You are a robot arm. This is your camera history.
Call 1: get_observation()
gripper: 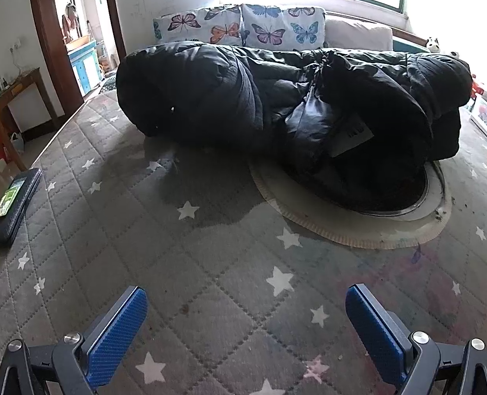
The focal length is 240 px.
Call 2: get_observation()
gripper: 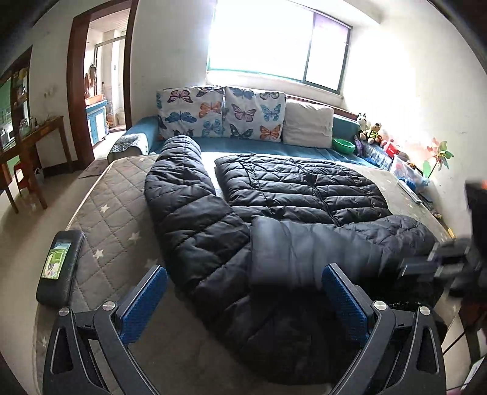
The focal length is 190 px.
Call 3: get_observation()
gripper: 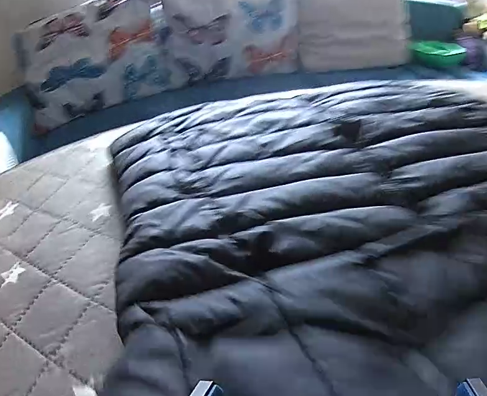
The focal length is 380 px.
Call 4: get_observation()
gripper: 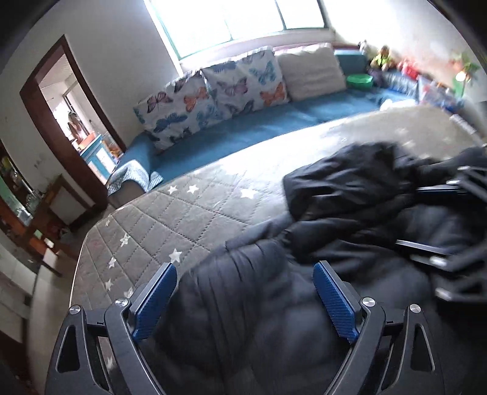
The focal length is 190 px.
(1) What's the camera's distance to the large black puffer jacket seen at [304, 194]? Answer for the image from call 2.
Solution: 38.6 centimetres
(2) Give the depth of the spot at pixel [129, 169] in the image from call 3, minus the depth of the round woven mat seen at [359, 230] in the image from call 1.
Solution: 9.4 centimetres
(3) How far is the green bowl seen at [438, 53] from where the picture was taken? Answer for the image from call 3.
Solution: 160.8 centimetres
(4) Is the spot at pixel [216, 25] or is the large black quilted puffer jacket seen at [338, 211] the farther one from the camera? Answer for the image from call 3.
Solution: the spot at pixel [216, 25]
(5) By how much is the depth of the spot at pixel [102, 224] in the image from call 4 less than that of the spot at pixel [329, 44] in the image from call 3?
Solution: 127.0 centimetres
